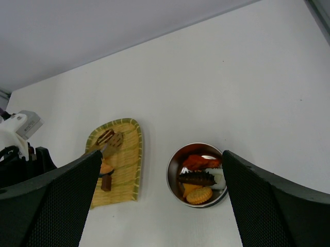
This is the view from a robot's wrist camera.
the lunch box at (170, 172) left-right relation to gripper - right
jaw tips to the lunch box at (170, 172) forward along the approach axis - 10.7 centimetres
